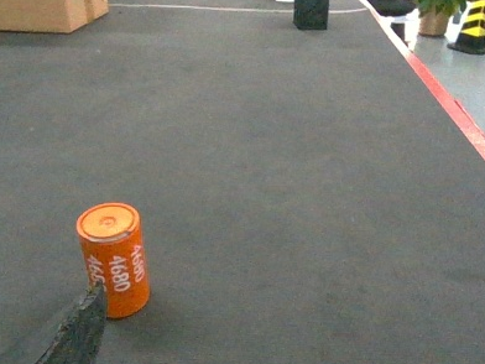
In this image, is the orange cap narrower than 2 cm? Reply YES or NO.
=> NO
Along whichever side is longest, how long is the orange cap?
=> ~9.1 cm
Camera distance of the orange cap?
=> ~36.1 cm
